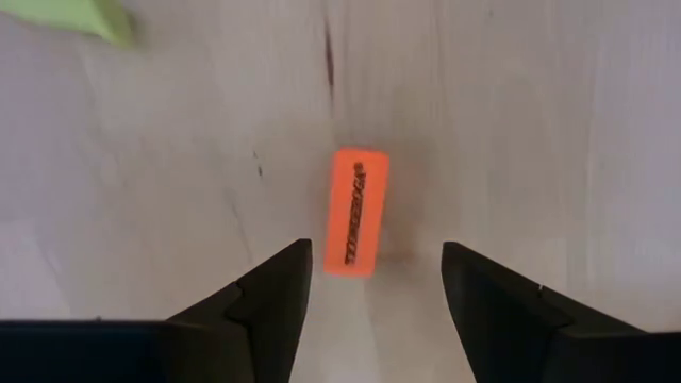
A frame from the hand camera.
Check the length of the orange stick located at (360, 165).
2.0 inches
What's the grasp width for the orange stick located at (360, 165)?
0.8 inches
